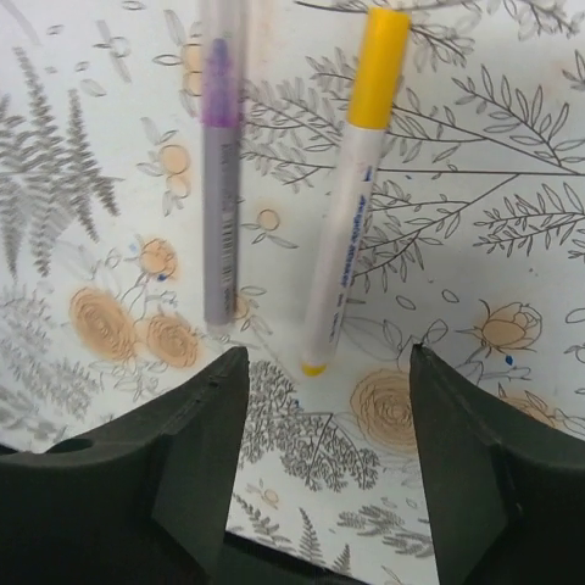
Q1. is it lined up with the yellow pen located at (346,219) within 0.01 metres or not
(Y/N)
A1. N

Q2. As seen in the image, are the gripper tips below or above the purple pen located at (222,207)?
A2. below

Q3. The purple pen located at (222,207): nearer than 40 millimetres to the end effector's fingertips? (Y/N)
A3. N

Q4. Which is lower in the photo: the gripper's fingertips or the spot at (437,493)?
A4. the spot at (437,493)

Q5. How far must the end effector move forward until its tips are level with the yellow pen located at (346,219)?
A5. approx. 3.5 centimetres

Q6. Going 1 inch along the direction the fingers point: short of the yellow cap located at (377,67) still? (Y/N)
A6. Y

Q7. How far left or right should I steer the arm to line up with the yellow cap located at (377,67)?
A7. right: 1.3 centimetres

